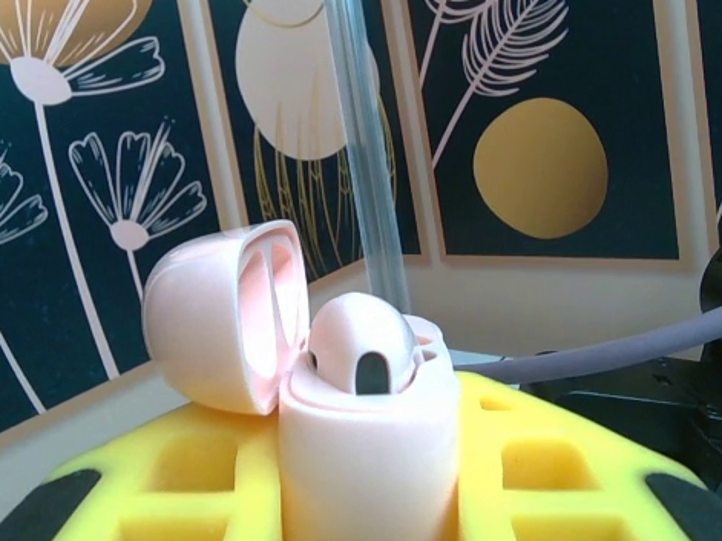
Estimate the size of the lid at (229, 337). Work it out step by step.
Physical size ≈ 2.1 cm
Opposite edges: (214, 235), (241, 412)
Apparent size = √((241 - 214)² + (412 - 235)²) = 179 px
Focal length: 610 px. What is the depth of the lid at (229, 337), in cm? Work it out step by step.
Depth = focal length × physical size / apparent size = 610 × 2.1 / 179 = 7.2 cm
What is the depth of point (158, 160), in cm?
65.4
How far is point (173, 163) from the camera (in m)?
0.670
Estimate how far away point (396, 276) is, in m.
0.923
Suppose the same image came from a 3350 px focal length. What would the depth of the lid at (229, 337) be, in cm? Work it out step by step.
Depth = focal length × physical size / apparent size = 3350 × 2.1 / 179 = 39.3 cm
